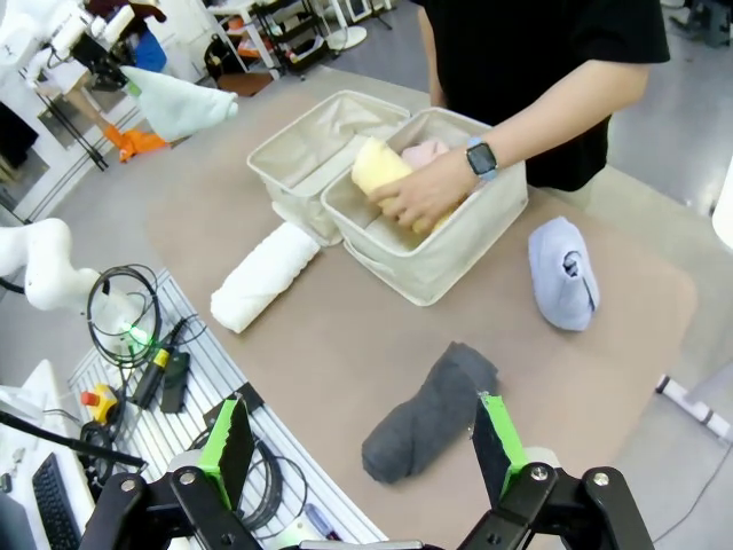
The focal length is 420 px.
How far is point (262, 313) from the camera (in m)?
0.74
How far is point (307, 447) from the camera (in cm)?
58.9
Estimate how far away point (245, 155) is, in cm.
103.3
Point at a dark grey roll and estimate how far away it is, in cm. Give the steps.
Position in the image: (430, 414)
Opposite edges: (375, 479), (485, 357)
Span in pixels = √((485 - 375)² + (479 - 357)²) = 164 px
Real span ≈ 21.0 cm
Distance from the camera = focal length × real span / span in pixels = 420 × 21.0 / 164 = 53.8 cm
